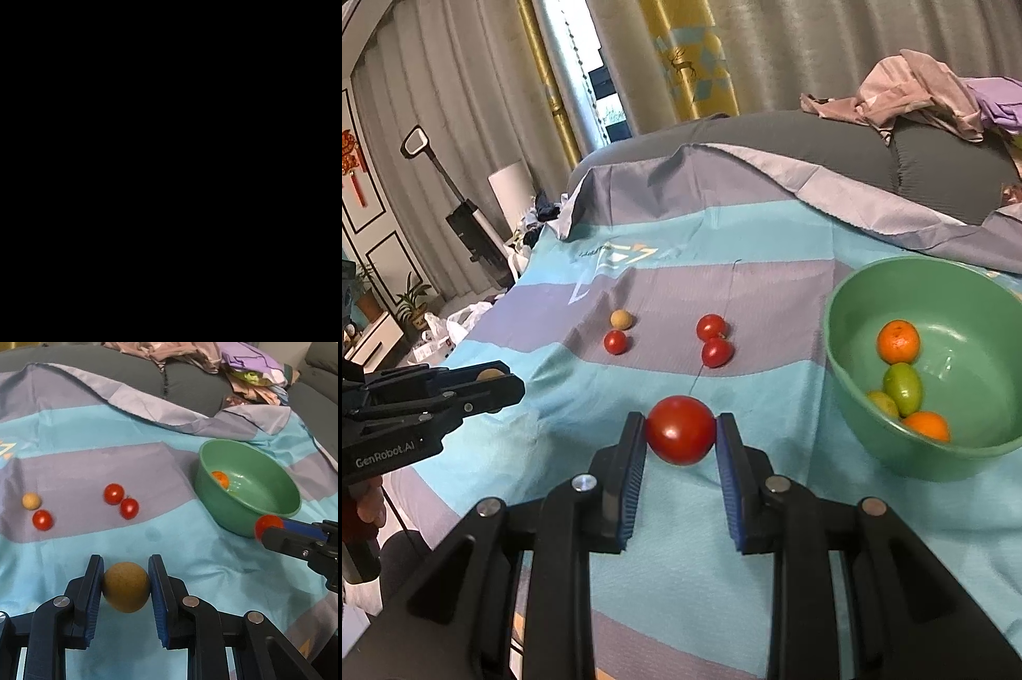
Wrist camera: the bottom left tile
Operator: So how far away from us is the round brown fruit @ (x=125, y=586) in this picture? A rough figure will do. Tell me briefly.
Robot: Maybe 0.10m.
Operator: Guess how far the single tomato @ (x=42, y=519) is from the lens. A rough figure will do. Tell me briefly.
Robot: Depth: 0.24m.
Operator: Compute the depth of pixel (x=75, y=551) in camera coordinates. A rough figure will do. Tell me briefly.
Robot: Pixel (x=75, y=551) sits about 0.24m away.
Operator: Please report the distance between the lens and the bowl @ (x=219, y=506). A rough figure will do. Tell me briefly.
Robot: About 0.31m.
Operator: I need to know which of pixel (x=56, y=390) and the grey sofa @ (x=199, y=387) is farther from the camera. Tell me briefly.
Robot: The grey sofa @ (x=199, y=387).
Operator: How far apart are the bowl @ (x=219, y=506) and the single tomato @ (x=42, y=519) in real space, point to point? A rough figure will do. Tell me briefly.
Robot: It's about 0.24m.
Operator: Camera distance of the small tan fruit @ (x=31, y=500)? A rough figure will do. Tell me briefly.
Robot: Its depth is about 0.26m.
